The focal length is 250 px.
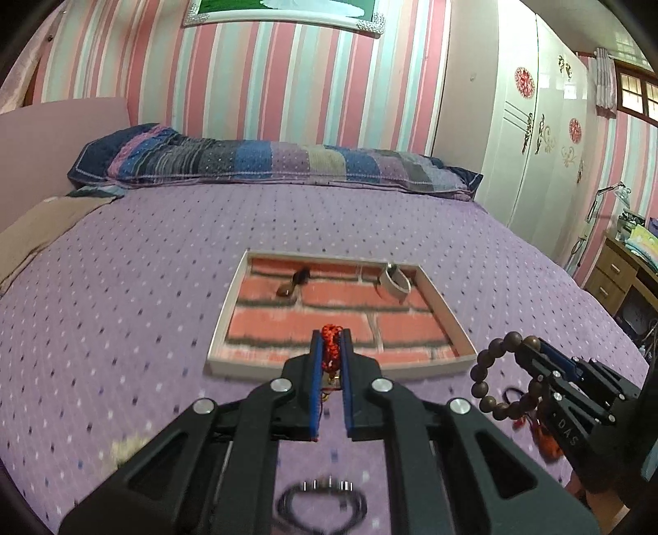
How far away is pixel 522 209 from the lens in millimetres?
1382

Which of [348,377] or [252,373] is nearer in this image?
[348,377]

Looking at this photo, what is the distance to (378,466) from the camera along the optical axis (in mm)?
186

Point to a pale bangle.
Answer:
(395, 280)

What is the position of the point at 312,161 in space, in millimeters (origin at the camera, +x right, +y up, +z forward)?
(-76, 482, 1052)

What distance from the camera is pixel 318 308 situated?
386mm

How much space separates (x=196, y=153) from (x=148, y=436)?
1.145 meters

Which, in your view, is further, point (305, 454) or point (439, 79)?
point (439, 79)

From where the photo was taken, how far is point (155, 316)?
310 millimetres

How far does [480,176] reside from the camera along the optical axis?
3.978 ft

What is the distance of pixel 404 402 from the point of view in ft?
0.218

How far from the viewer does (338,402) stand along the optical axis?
0.823ft

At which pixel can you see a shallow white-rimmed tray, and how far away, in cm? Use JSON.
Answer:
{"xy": [439, 303], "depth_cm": 39.8}

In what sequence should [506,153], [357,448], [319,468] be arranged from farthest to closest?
[506,153] → [357,448] → [319,468]

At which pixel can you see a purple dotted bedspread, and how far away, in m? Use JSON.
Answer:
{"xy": [123, 255], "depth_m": 0.426}

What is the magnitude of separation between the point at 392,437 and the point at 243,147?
50.29 inches

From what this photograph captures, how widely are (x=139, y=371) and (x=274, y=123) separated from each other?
1650 millimetres

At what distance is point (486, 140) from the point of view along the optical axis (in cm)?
111.9

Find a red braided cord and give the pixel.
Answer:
[331,346]

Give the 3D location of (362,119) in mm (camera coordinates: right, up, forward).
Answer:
(229, 1039, 1526)

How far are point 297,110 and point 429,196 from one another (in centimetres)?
101.8
